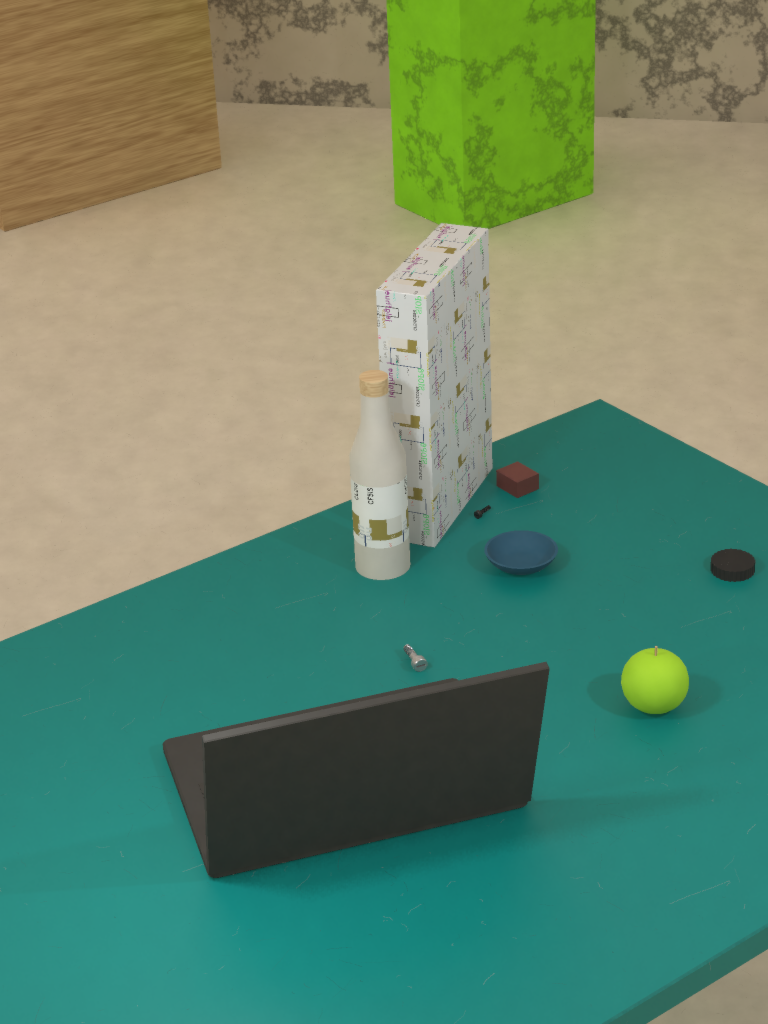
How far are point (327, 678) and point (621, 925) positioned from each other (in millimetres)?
457

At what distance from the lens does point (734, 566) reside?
2.20 metres

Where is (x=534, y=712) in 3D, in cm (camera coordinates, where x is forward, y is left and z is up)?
(178.6, -13.0, -17.4)

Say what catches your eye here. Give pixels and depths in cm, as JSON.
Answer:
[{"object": "bolt", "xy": [416, 659], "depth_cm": 207.0}, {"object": "block", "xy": [517, 479], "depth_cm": 235.9}]

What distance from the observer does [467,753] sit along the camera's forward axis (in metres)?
1.80

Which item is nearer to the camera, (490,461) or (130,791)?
(130,791)

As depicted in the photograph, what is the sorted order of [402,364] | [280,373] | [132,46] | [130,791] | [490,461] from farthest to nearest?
[132,46] → [280,373] → [490,461] → [402,364] → [130,791]

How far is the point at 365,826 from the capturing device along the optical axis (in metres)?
1.83

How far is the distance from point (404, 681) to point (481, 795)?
0.24 metres

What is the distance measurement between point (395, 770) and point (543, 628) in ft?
1.30

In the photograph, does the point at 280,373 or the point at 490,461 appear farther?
the point at 280,373

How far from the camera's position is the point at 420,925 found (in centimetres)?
175.3

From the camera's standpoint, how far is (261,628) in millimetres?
2156

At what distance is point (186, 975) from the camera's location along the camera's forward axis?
1712mm

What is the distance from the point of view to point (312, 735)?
1714mm

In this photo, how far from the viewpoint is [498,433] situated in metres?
3.93

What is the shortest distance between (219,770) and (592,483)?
2.680 feet

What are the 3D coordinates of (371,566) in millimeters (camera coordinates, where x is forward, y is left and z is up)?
(2223, 13, -59)
